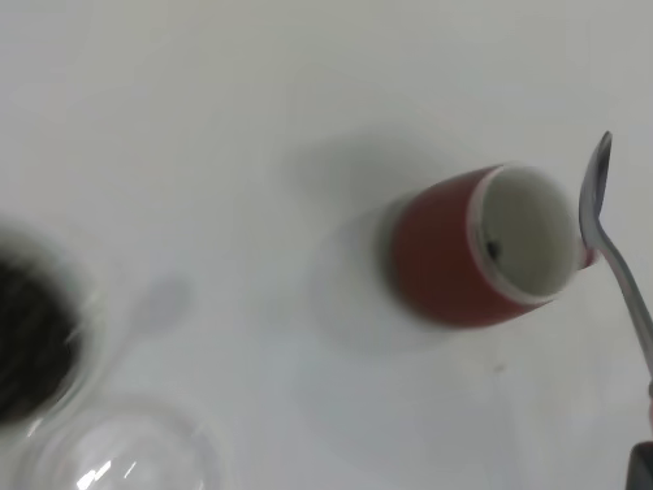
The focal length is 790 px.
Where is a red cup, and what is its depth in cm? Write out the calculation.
Pixel: (487, 247)
Endpoints: (398, 288), (569, 207)
Span in the image = √((569 − 398)² + (288 − 207)²) = 189 px
True span ≈ 10.9 cm
Depth = focal length × true span / span in the image = 790 × 10.9 / 189 = 45.6 cm
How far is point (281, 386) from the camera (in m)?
0.44
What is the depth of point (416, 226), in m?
0.45
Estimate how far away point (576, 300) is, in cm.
57.0
